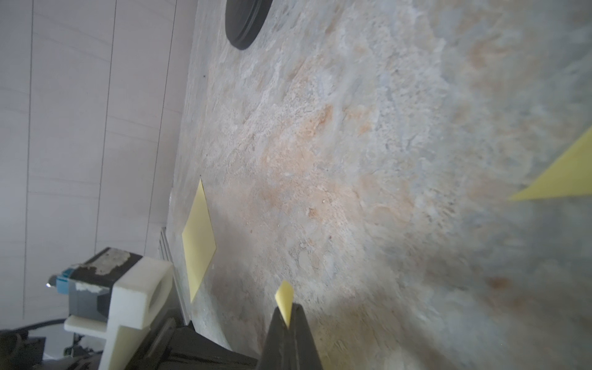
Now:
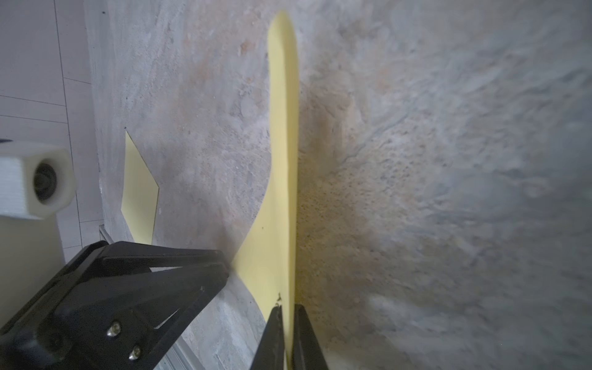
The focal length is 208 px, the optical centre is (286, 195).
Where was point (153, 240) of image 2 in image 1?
[201, 285]
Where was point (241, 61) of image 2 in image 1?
[307, 221]
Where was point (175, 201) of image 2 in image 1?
[227, 273]
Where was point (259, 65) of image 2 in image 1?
[321, 238]
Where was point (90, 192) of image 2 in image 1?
[161, 199]
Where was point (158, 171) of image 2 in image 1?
[219, 235]
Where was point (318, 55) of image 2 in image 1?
[374, 281]
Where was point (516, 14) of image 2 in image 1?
out of view
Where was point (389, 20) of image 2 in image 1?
[444, 317]
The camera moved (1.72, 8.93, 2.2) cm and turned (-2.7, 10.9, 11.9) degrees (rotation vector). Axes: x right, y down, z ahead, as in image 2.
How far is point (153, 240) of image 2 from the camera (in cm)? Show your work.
In image 1: (201, 285)
Lens distortion: small, but non-square pixels can throw off triangulation
Depth by eye: about 28.3 cm
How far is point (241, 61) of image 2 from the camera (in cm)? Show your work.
In image 1: (307, 221)
Lens distortion: small, but non-square pixels can throw off triangulation
Depth by eye: about 13.1 cm
